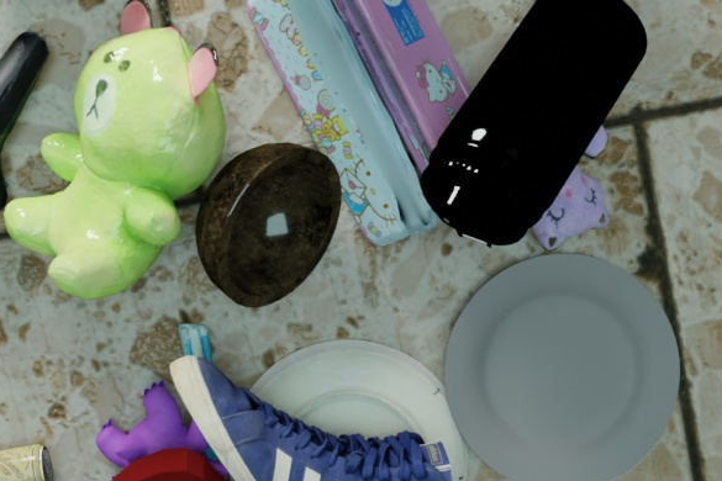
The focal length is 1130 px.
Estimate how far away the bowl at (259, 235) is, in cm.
80.9
